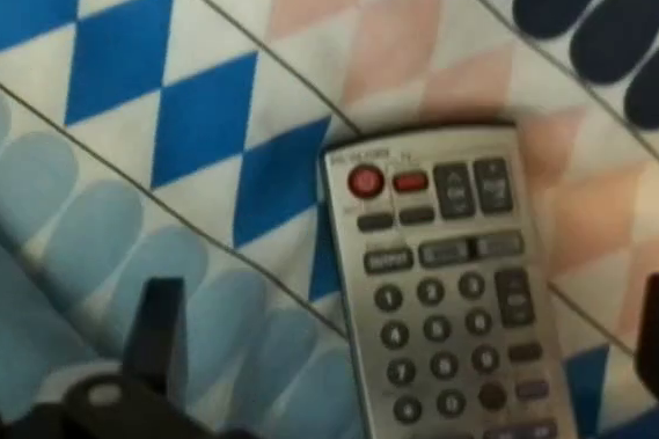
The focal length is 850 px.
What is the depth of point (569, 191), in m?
0.219
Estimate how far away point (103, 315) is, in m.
0.201
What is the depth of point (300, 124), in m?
0.208
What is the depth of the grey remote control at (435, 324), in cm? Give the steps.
True size ~ 4.9 cm
Endpoints: (351, 342), (546, 302)
Apparent size = sqrt((546 - 351)**2 + (342 - 302)**2) = 199 px
Depth = focal length * true size / apparent size = 850 * 4.9 / 199 = 20.9 cm
